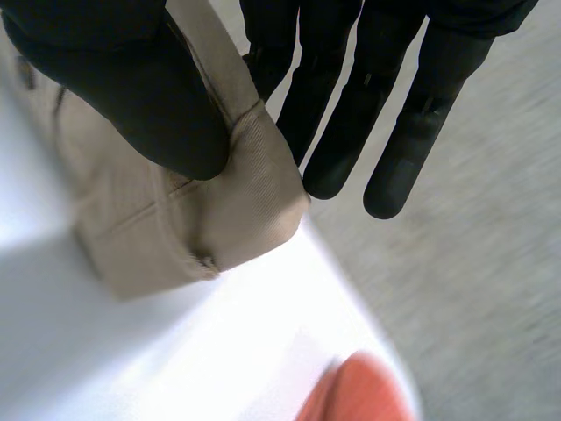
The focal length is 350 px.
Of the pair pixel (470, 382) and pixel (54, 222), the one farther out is pixel (470, 382).
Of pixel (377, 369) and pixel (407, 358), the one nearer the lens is pixel (377, 369).
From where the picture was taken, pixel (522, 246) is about 19.8 in away.
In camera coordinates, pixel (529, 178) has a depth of 19.1 in.
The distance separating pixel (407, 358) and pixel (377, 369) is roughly 11.5 in.
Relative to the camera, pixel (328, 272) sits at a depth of 22.3 in.
